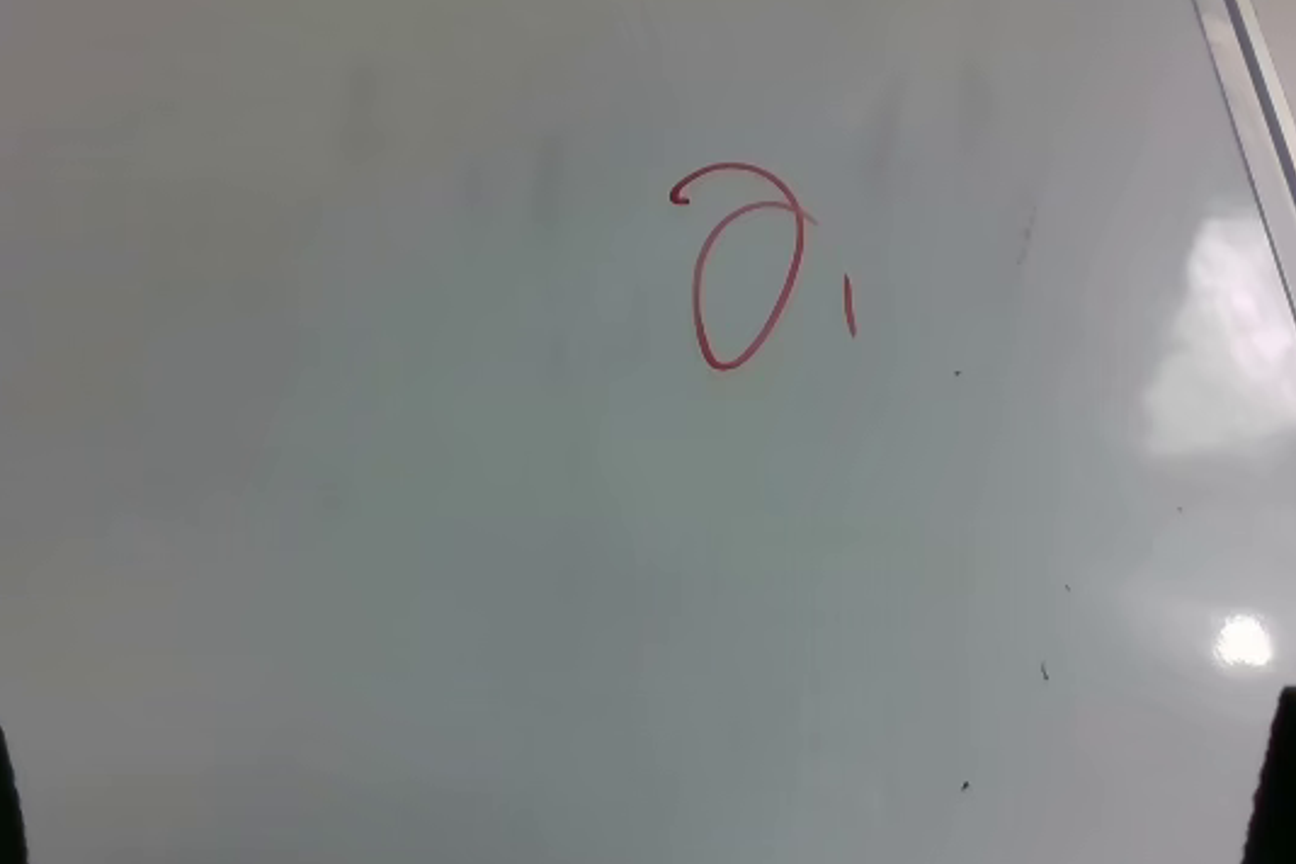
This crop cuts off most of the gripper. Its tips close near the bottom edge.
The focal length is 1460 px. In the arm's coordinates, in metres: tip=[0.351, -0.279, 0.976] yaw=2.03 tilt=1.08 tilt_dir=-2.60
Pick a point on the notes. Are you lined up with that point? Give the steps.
Notes: pixel (736, 275)
Going straight down, the gripper lands: below the picture
Error right in the picture ≈ 0.008 m
Error up in the picture ≈ 0.289 m
Picture right, in the arm's axes = (cos(yaw), sin(yaw)) = (cos(2.03), sin(2.03)) = (-0.443, 0.896)
Picture up, in the arm's axes = (-sin(yaw), cos(yaw)) = (-0.896, -0.443)
Move = error right × picture right + error up × picture up = 0.008 × (-0.443, 0.896) + 0.289 × (-0.896, -0.443) = (-0.262, -0.121) m
Goal = tip + move = (0.351, -0.279) + (-0.262, -0.121) = (0.089, -0.400) m
Length of the move = √((-0.262)² + (-0.121)²) = 0.289 m
Lined up (within 0.02 m)? 0.289 ≥ 0.02, so no
